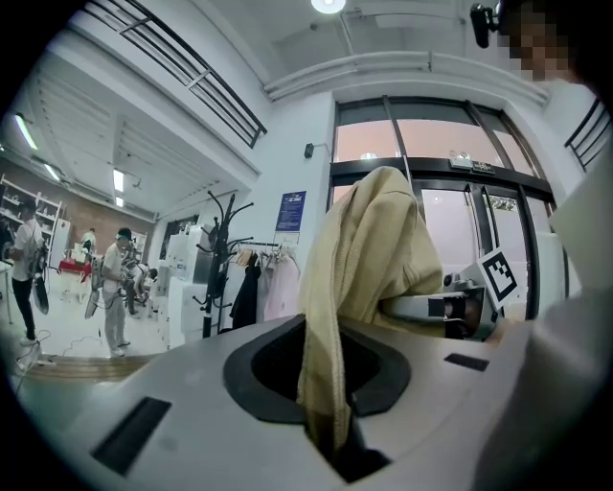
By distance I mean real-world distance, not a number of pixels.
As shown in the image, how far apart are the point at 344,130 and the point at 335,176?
40.17 inches

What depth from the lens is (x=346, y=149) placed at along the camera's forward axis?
1808mm

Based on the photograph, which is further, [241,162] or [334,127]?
[334,127]

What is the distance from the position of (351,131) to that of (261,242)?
2130 mm

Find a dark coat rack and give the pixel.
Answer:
(219, 274)

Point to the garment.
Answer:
[359,288]

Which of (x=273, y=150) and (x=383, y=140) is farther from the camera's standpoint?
(x=273, y=150)

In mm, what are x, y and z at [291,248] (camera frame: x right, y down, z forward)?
(-141, 31, 1216)

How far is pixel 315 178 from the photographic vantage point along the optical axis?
58.35 inches

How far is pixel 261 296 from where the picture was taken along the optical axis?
55.61 inches

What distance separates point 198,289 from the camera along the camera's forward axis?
1.268 meters

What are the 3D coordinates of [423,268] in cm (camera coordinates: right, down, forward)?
(13.6, 2.7, 14.3)

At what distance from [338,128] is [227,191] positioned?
2104mm

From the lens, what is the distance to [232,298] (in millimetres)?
1494

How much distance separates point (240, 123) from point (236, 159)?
0.816m

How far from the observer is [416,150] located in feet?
4.415

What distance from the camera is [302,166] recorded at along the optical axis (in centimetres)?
160.4

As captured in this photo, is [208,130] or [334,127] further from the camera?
[334,127]

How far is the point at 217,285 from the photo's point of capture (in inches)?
50.94
